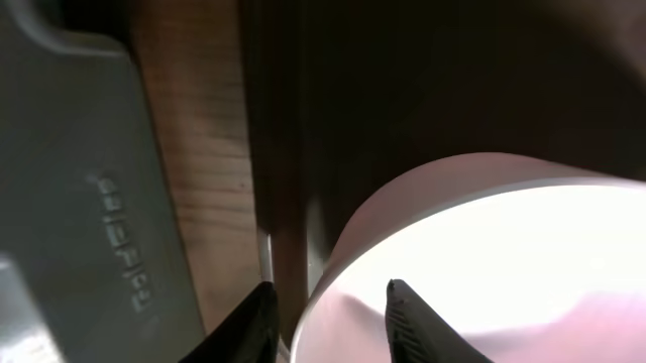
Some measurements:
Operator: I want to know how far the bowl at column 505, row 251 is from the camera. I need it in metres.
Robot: 0.115 m
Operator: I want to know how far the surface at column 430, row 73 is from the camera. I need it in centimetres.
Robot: 10.0 cm
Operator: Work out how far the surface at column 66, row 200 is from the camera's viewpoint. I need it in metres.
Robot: 0.079 m
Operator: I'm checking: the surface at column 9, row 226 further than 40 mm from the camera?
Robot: yes
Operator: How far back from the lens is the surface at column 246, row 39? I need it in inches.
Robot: 3.9 in
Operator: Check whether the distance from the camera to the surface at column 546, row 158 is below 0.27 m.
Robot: yes
